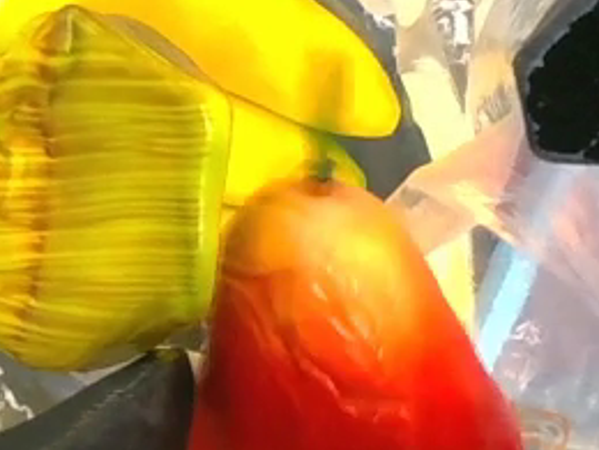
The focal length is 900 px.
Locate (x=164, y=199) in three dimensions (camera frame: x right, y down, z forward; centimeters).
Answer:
(-1.8, -0.3, 12.5)

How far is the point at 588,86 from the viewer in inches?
3.12

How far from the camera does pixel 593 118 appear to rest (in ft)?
0.266

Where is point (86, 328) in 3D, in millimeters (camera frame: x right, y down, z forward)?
(-29, 14, 129)

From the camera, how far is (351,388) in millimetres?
121

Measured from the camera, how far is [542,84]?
0.082 metres

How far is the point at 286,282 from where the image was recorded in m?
0.126

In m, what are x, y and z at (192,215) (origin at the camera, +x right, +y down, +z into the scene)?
(-0.014, -0.001, 0.124)

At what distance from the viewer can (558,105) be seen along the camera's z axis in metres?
0.082

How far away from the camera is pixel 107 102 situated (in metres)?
0.127

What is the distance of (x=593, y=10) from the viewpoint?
76mm

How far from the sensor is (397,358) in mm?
122

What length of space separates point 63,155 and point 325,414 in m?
0.050
